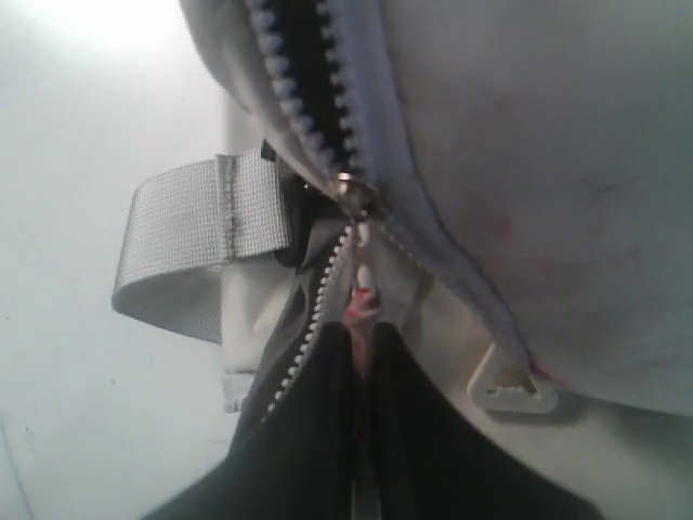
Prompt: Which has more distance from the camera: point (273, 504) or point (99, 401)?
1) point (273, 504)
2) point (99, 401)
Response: 2

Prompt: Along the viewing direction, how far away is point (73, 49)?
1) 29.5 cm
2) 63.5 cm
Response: 1

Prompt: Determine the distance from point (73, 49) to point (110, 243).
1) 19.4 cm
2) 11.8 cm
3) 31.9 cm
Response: 2

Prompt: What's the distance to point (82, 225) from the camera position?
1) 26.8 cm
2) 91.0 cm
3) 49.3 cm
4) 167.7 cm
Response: 1

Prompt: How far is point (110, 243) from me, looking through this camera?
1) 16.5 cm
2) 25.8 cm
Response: 2

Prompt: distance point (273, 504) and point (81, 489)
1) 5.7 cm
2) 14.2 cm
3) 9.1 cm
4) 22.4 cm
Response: 4

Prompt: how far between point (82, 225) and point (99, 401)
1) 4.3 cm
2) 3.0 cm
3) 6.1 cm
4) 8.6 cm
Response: 4

